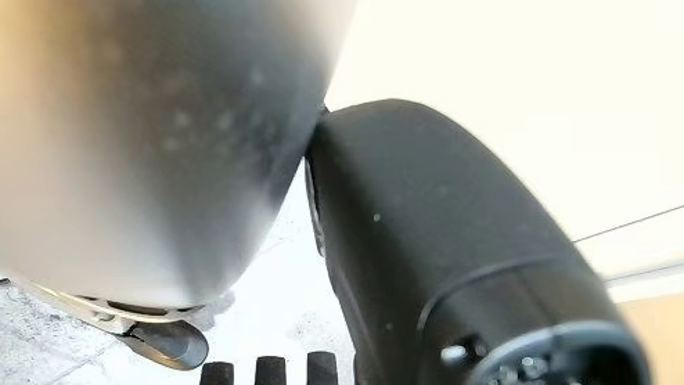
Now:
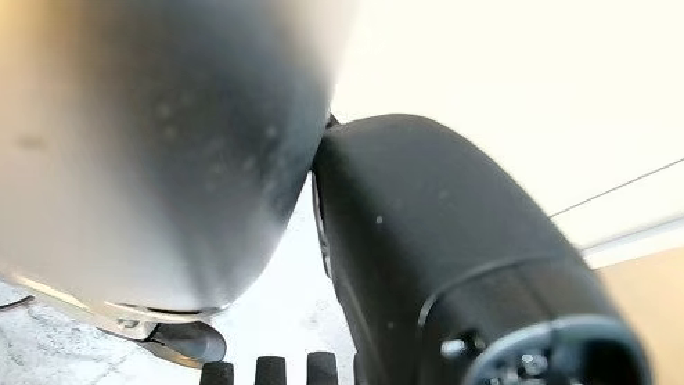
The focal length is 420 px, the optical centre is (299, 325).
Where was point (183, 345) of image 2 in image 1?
[163, 343]
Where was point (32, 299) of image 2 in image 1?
[10, 281]
